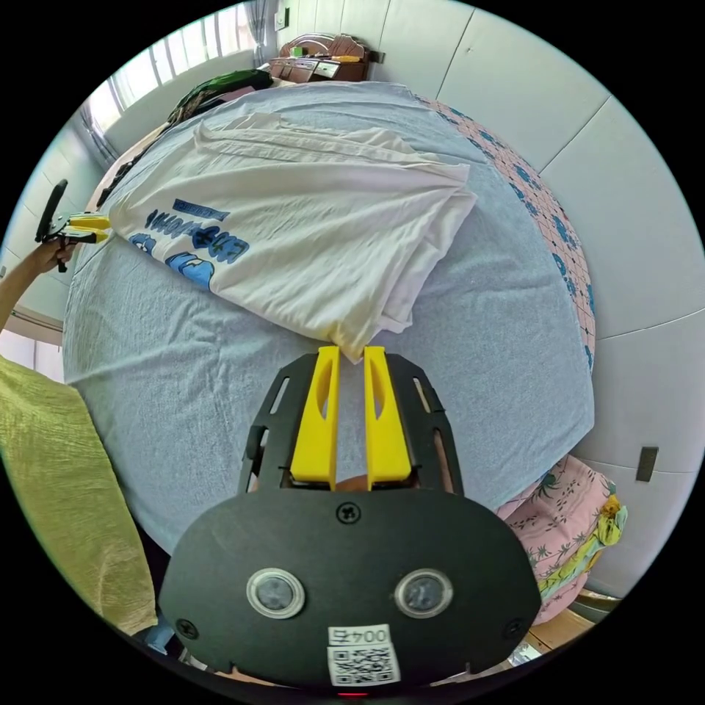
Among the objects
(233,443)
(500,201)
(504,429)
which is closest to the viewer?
(233,443)

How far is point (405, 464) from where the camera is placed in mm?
62

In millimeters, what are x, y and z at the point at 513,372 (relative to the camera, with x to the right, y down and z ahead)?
(218, 19, 233)

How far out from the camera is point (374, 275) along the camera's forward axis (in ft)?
0.680

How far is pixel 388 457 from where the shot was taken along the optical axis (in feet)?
0.211

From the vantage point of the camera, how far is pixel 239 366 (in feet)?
0.658

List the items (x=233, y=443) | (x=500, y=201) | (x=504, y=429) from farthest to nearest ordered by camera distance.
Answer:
(x=500, y=201)
(x=504, y=429)
(x=233, y=443)

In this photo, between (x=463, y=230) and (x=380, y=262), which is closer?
(x=380, y=262)

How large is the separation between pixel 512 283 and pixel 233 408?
41.1 centimetres

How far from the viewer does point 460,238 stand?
246mm

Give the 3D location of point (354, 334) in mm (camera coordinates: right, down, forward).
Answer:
(-1, -23, 197)

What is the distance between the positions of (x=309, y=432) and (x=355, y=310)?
146 millimetres

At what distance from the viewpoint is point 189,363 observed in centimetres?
19.5

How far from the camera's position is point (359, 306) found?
197 millimetres

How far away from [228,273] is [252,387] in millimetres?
140

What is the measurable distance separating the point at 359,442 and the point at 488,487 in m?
0.198

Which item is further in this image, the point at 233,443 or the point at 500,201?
the point at 500,201

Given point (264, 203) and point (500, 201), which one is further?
point (500, 201)

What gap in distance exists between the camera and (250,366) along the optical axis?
0.202 meters

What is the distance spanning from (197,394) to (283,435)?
0.643 ft

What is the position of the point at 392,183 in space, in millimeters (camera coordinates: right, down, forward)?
(56, -261, 239)

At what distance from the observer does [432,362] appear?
0.223 m

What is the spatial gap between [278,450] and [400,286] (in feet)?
0.628
